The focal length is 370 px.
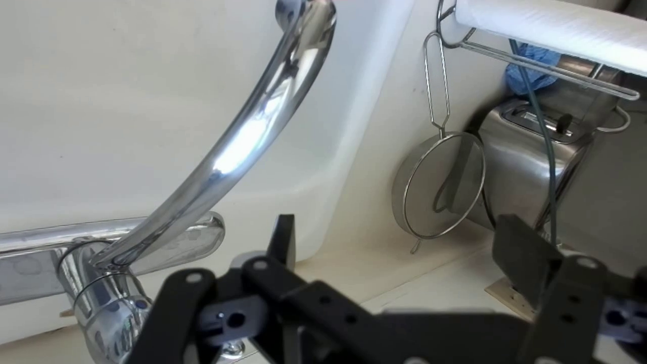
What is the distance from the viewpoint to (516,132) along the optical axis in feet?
2.138

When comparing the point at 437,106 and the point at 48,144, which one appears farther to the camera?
the point at 437,106

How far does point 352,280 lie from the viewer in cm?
60.8

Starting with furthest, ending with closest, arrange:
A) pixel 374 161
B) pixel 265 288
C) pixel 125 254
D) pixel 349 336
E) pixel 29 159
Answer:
pixel 374 161, pixel 29 159, pixel 125 254, pixel 265 288, pixel 349 336

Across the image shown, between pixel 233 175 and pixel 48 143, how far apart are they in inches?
10.63

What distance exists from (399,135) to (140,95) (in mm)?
365

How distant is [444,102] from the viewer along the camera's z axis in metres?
0.615

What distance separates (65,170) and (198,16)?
25.4 cm

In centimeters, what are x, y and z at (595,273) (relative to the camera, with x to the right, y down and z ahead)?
(8.0, 2.6, 11.0)

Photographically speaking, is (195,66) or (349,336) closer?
(349,336)

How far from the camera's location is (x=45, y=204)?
0.963 ft

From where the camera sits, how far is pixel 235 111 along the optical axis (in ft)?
1.824

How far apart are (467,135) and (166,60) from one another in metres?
0.483

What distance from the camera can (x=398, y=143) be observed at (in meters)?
0.585

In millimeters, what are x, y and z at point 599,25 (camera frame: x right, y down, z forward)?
(299, -174, 405)

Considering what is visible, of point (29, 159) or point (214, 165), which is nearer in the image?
point (214, 165)

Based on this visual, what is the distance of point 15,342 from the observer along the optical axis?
12.91 inches

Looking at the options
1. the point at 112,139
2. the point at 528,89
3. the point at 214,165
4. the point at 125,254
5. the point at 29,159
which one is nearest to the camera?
the point at 214,165

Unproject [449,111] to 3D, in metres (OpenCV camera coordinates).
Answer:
(0.194, -0.114, 0.582)

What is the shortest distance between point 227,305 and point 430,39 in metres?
0.490

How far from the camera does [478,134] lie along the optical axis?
68.3 centimetres

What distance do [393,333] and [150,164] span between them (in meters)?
0.377

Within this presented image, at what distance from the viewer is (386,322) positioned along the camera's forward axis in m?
0.084
